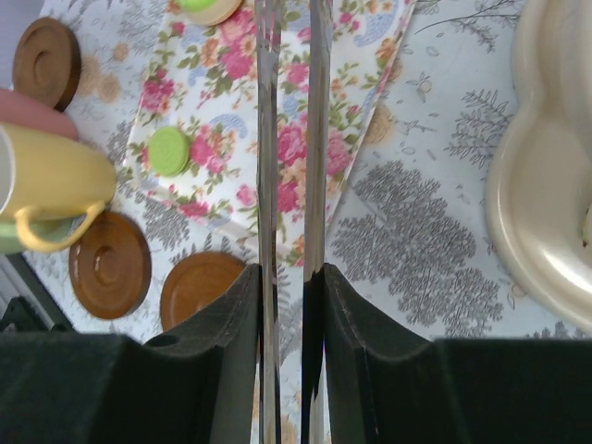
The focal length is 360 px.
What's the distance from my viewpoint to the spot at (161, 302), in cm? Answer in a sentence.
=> From the lens, the spot at (161, 302) is about 32.7 cm away.
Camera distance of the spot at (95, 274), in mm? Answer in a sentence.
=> In this image, the depth of the spot at (95, 274) is roughly 371 mm.
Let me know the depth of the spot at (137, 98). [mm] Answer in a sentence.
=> From where the picture was taken, the spot at (137, 98) is about 356 mm away.
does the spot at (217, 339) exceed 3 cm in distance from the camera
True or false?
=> True
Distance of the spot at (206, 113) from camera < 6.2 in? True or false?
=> False
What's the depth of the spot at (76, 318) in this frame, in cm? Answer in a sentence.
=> From the viewpoint of this photo, the spot at (76, 318) is 39.6 cm away.
